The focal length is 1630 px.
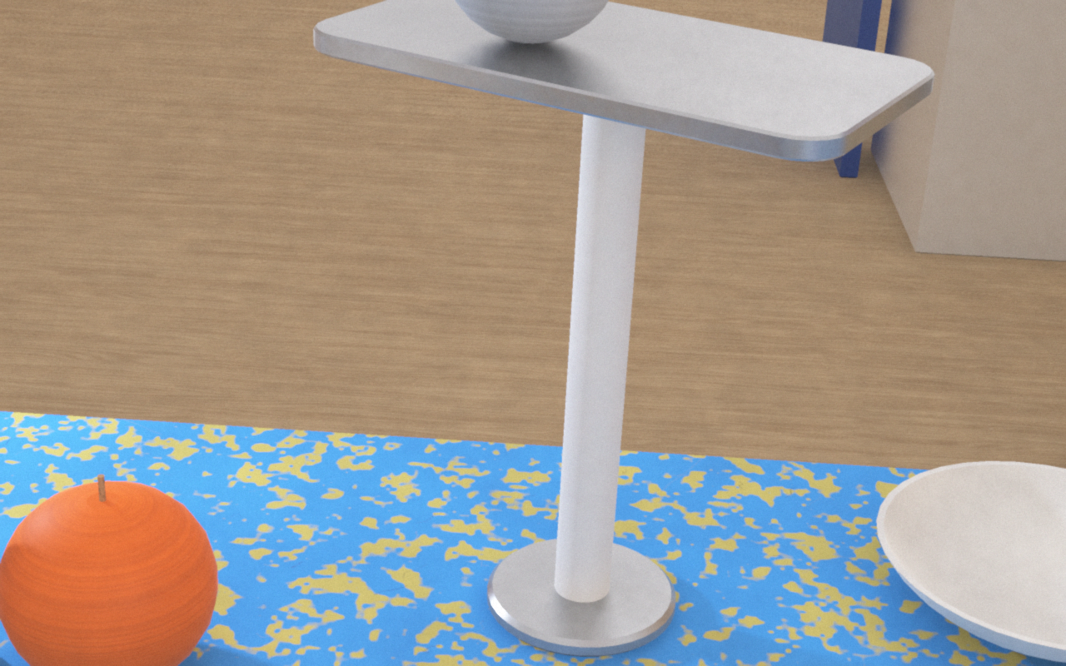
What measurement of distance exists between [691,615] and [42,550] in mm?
259

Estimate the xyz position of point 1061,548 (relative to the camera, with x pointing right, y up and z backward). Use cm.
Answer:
(23.4, -9.5, -72.0)

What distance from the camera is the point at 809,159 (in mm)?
492

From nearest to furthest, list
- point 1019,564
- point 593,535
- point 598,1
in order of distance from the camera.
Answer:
point 598,1 < point 593,535 < point 1019,564

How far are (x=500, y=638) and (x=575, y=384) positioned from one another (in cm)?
11.0

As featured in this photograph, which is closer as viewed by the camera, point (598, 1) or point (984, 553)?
point (598, 1)

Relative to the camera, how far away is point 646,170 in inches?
130.71

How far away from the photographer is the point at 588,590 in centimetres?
65.7

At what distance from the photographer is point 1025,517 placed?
0.731 meters

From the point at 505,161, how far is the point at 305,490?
2.618 meters

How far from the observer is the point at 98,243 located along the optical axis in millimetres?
2841

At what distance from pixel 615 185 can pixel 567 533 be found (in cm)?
14.9

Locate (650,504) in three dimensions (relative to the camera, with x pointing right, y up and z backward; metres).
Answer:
(0.054, -0.079, -0.746)

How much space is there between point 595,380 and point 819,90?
14.6 cm

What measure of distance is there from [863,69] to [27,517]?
339 mm

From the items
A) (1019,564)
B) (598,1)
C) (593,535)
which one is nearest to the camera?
(598,1)

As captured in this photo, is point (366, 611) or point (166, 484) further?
point (166, 484)

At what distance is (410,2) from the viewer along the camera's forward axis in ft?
2.017

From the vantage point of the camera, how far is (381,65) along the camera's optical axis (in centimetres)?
56.0

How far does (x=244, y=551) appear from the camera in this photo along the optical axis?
69.6 cm

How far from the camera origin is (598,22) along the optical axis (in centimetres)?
60.2

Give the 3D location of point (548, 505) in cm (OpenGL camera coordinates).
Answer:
(0.7, -7.9, -74.1)

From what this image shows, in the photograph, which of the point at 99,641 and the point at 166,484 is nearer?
the point at 99,641
